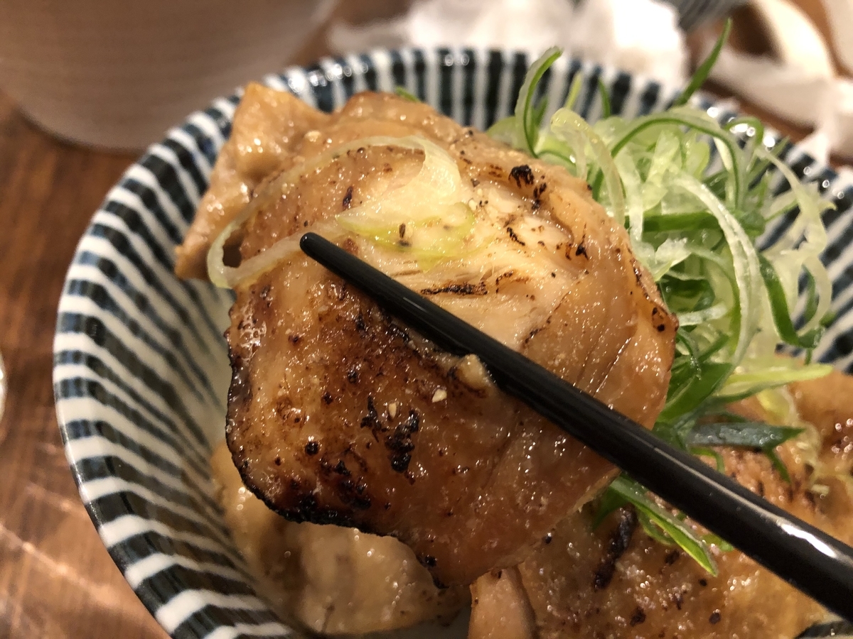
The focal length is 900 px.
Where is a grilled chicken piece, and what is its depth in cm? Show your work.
Position in the image: (414, 397)
Endpoints: (362, 530), (516, 152)
Apparent size = sqrt((516 - 362)^2 + (530 - 152)^2) = 408 px
Actual size: about 4.8 cm
Depth = focal length * actual size / apparent size = 900 * 4.8 / 408 = 10.6 cm
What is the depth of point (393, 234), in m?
0.111
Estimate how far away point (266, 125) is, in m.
0.142
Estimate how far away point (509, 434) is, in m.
0.103
